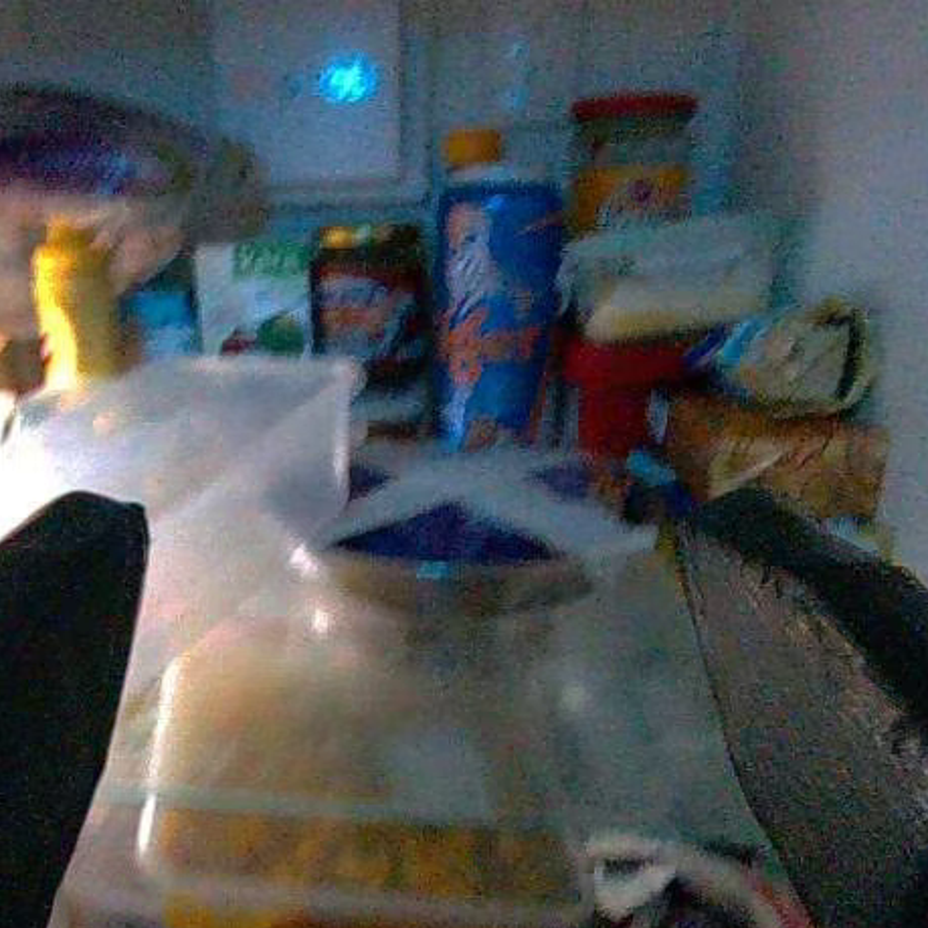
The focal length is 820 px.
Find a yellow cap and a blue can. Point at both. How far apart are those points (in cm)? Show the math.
Yellow cap: pixel (470, 146), depth ~ 40.5 cm
Blue can: pixel (498, 227), depth ~ 39.1 cm
Offset across the image ~ 4.6 cm
Depth offset = 40.5 - 39.1 = 1.4 cm
Distance = sqrt(offset across the image**2 + depth offset**2) = sqrt(4.6**2 + 1.4**2) = 4.8 cm
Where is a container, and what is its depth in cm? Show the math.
Position in the image: (631, 136)
Edges: (578, 162), (687, 164)
Size in pixels = sqrt((687 - 578)**2 + (164 - 162)**2) = 109 px
Physical size ~ 5.3 cm
Depth = focal length * physical size / size in pixels = 820 * 5.3 / 109 = 39.9 cm
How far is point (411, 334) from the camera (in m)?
0.444
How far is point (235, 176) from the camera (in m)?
0.471
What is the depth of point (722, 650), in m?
0.089
